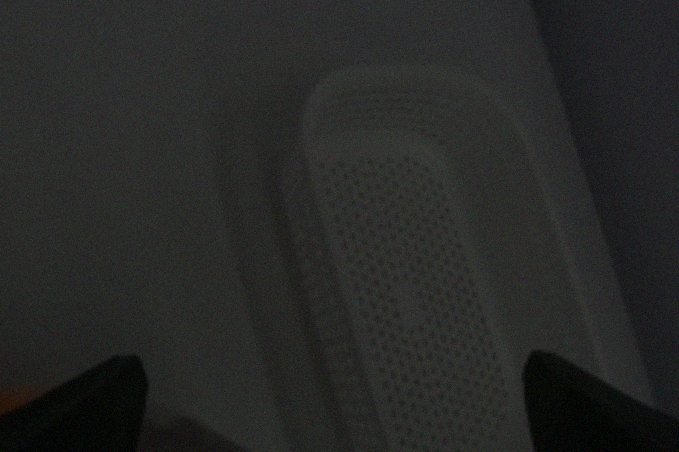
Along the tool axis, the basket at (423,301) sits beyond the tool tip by 281 mm.
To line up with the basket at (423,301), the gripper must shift right.
